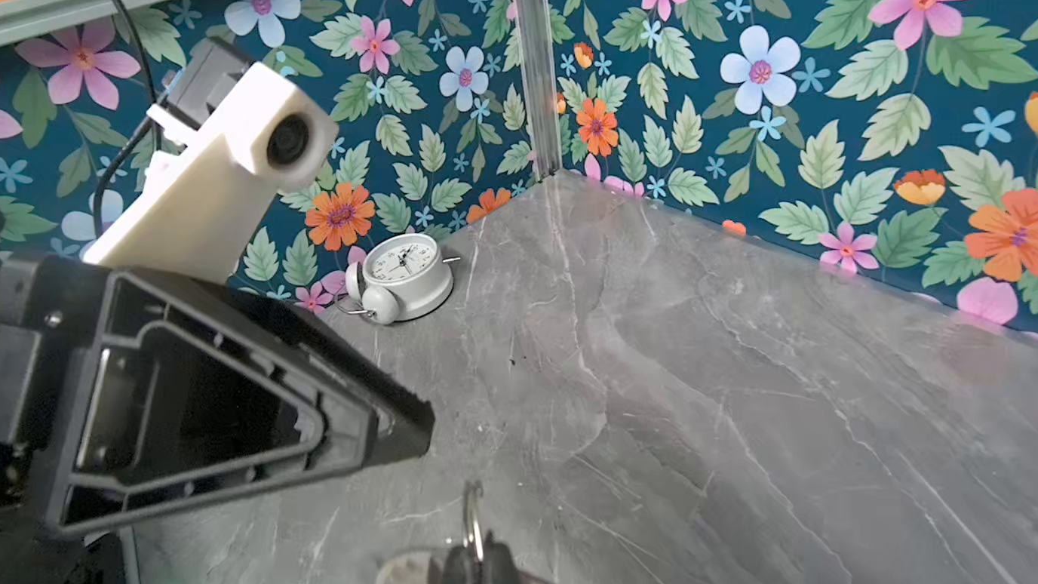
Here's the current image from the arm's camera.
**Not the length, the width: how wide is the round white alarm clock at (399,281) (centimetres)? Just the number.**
11.4

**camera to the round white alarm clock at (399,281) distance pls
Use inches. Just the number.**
24.4

